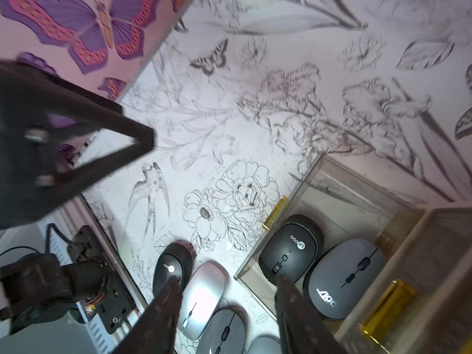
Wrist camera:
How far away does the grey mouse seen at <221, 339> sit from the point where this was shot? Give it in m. 0.28m.
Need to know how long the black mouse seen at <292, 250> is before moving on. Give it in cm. 10cm.
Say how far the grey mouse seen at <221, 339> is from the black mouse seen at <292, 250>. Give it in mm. 161mm.
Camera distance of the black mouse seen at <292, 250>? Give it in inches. 10in.
